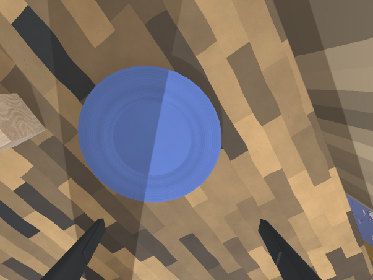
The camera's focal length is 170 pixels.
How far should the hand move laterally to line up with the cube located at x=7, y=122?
20.4 cm left.

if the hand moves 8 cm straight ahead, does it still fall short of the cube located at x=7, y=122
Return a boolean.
True

